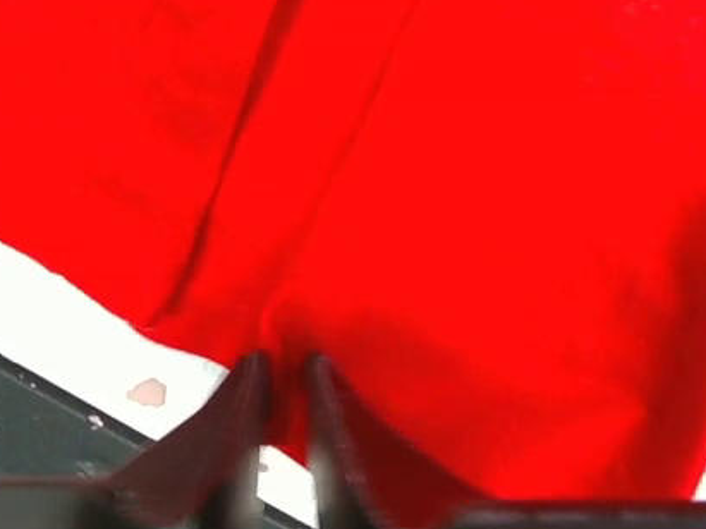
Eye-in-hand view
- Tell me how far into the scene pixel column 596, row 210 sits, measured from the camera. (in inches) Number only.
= 5.2
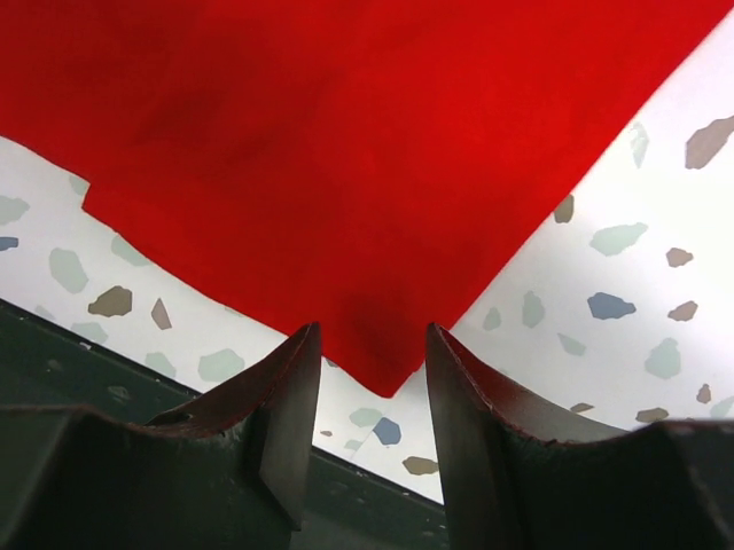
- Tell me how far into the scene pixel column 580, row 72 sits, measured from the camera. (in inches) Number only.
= 5.6
